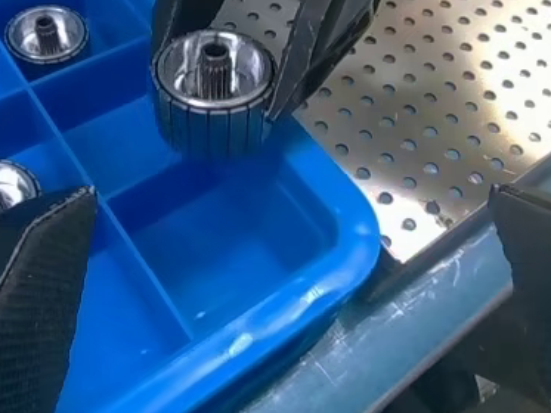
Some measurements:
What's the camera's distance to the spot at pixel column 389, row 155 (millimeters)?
I'd say 270 mm.
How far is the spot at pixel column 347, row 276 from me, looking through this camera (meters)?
Maybe 0.174 m.
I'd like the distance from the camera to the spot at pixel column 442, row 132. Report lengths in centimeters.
28.3 cm or so.
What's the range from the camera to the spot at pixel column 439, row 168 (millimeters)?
Roughly 271 mm.
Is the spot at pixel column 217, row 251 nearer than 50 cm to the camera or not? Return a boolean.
True
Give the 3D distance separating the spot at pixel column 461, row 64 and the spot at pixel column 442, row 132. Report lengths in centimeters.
Roughly 5.2 cm in a straight line.
